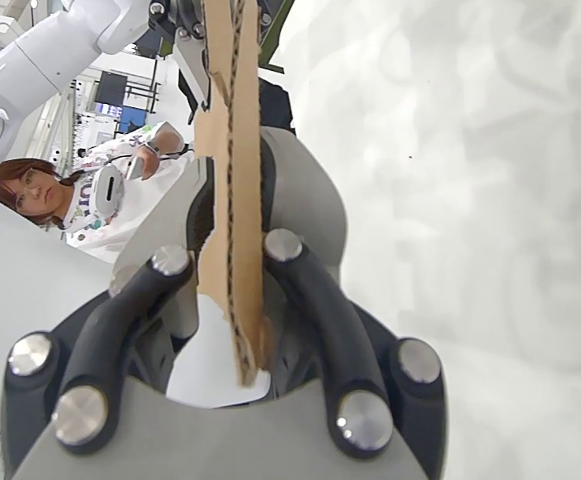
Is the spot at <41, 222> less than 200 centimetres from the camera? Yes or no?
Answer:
yes
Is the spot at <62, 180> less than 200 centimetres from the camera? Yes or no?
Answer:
yes
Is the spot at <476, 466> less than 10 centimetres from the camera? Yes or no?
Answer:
no
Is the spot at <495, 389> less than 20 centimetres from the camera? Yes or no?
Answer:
no
